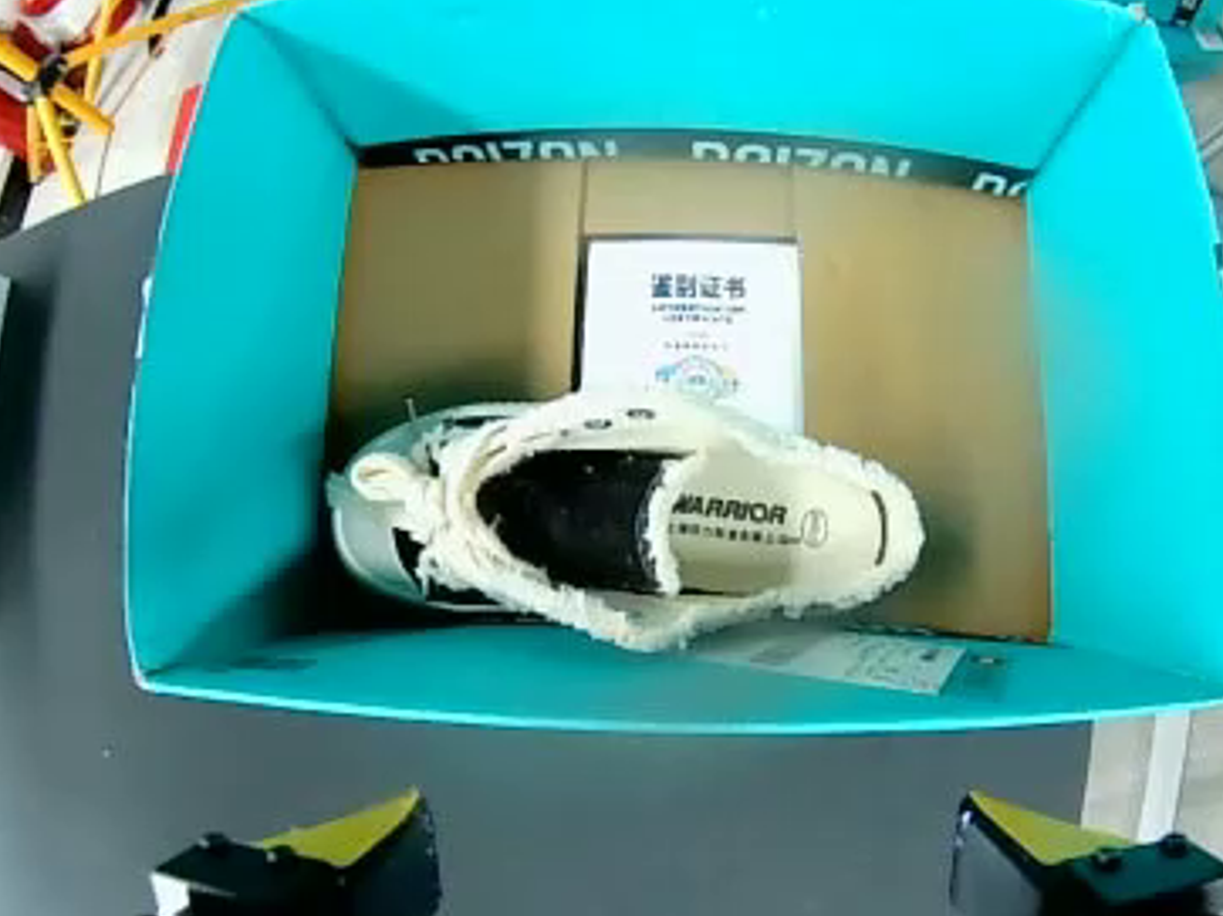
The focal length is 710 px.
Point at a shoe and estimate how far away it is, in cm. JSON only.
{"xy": [640, 518], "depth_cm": 26.6}
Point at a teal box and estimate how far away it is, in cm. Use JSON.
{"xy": [1069, 126], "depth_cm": 28.2}
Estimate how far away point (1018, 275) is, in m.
0.34
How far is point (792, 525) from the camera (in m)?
0.32
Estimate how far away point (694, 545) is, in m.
0.32
